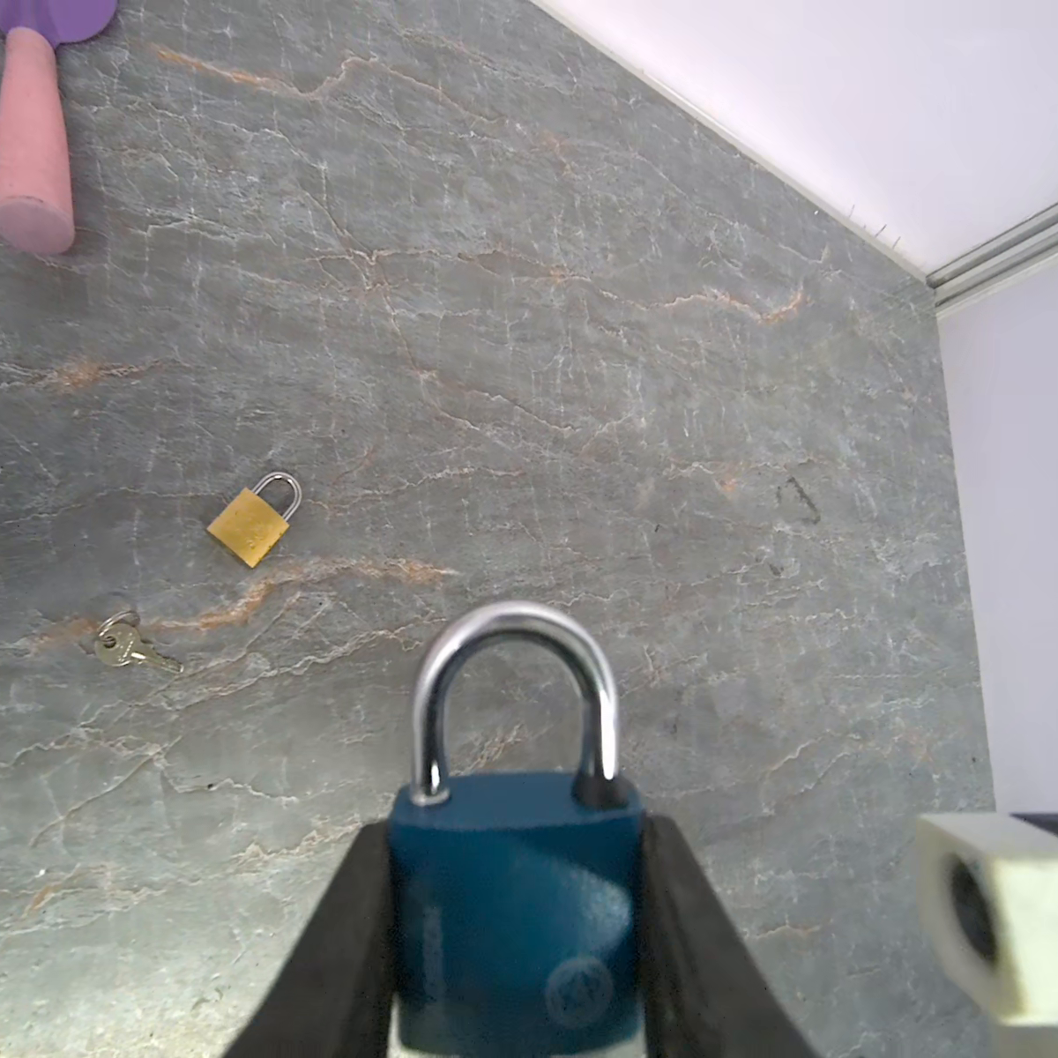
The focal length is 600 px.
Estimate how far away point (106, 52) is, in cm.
28.5
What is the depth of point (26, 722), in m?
0.219
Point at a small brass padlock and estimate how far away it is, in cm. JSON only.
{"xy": [249, 526], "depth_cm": 25.9}
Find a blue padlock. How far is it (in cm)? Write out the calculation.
Pixel: (513, 846)
Endpoints: (390, 828), (639, 831)
Span in the image = sqrt((639 - 390)^2 + (831 - 828)^2) = 249 px
Actual span ≈ 3.5 cm
Distance = focal length * actual span / span in the image = 600 * 3.5 / 249 = 8.4 cm
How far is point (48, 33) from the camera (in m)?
0.270
